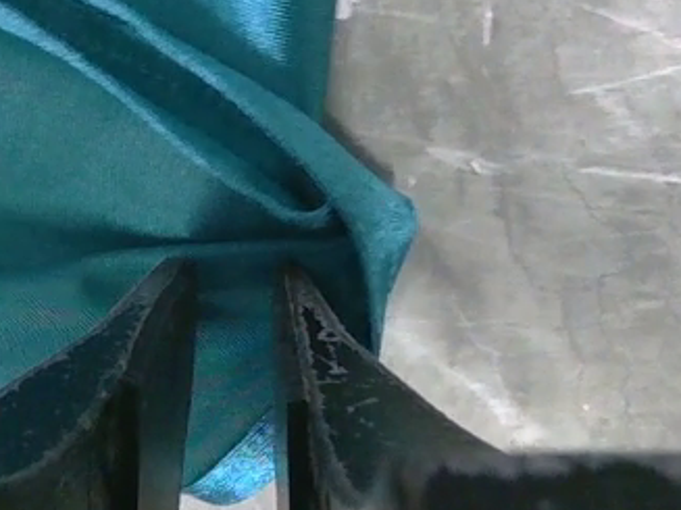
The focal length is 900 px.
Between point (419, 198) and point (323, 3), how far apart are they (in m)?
0.04

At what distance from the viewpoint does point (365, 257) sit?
0.479ft

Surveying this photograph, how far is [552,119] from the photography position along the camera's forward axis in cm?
13.9

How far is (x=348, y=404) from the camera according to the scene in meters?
0.09

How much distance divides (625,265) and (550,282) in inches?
0.47

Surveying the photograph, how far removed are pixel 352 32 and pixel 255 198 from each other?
0.100 ft

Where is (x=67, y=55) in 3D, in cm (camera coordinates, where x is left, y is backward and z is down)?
(4.3, -13.7, -3.2)

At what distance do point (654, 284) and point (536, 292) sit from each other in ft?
0.06

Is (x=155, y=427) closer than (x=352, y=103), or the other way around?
(x=155, y=427)

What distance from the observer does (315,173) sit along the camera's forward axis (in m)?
0.14

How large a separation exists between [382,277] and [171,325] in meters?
0.04

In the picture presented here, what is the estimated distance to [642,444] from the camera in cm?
16.2

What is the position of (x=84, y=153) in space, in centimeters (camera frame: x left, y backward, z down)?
(4.3, -14.8, -1.7)

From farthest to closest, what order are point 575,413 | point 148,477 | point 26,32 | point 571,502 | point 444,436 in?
1. point 575,413
2. point 26,32
3. point 148,477
4. point 444,436
5. point 571,502

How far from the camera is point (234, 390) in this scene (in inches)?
6.40

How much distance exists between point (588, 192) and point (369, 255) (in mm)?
36

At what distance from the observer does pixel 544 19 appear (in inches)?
5.21

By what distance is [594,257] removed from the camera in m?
0.15

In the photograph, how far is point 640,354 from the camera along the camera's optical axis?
0.514 ft

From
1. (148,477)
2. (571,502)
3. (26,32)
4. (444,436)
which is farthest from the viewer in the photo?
(26,32)

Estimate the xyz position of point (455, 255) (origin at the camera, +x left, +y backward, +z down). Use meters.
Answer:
(-0.019, -0.152, 0.000)

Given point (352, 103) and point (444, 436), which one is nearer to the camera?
point (444, 436)

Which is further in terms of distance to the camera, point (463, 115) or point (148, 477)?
point (463, 115)
